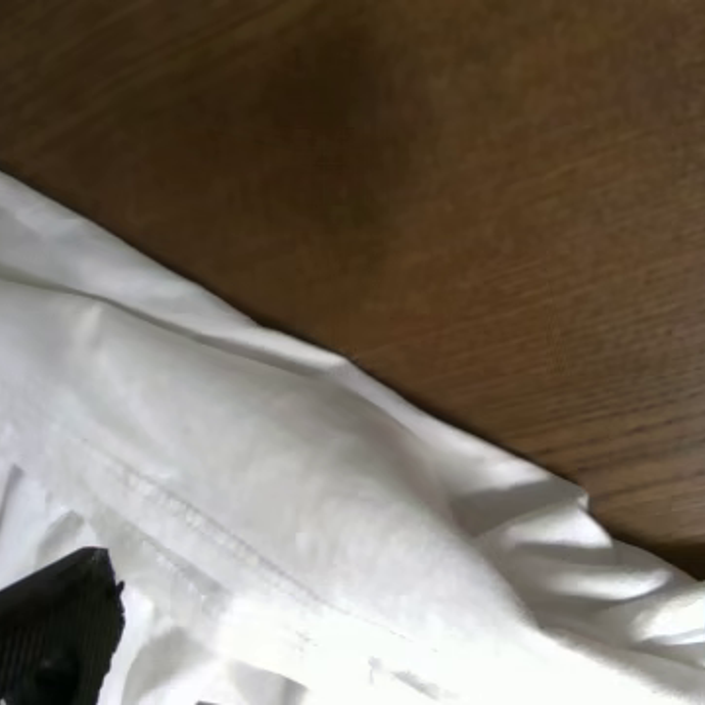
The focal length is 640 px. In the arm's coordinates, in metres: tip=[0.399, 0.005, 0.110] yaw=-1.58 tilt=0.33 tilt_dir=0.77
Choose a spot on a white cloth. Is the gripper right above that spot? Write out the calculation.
White cloth: at (363, 564)
Spot straight below the gripper: (502, 390)
Gap right in the picture: about -0.041 m
Gap up in the picture: about -0.058 m
Picture right, in the arm's axes = (cos(yaw), sin(yaw)) = (cos(-1.58), sin(-1.58)) = (-0.009, -1.000)
Picture up, in the arm's axes = (-sin(yaw), cos(yaw)) = (1.000, -0.009)
Move = gap right * picture right + gap up * picture up = -0.041 * (-0.009, -1.000) + (-0.058) * (1.000, -0.009) = (-0.058, 0.042) m
Goal = tip + move = (0.399, 0.005) + (-0.058, 0.042) = (0.341, 0.047) m
Length of the move = sqrt((-0.058)^2 + 0.042^2) = 0.072 m
Lined up (within 0.02 m)? 0.072 >= 0.02, so no
